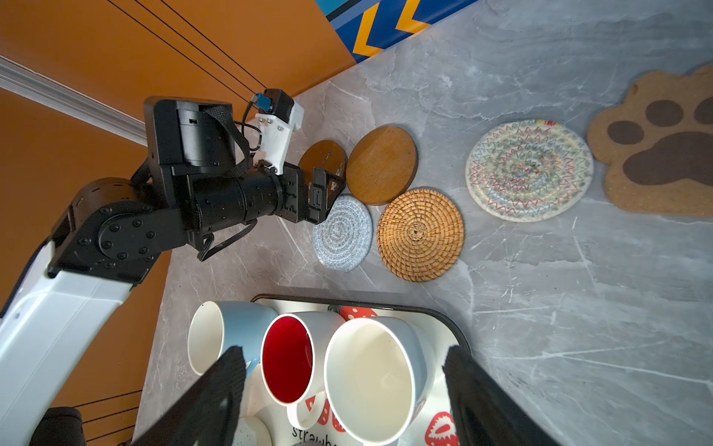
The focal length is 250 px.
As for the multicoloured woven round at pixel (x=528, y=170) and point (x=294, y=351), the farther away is point (x=294, y=351).
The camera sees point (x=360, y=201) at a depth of 364 mm.
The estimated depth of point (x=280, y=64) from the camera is 488 mm.
